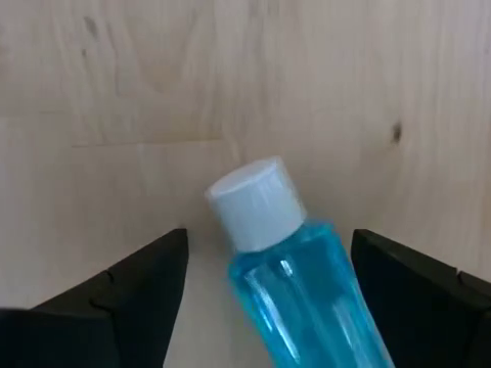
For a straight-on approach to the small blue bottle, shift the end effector 0.6 cm right and 0.4 cm down.
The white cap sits 2.3 cm from the gripper's fingertips.
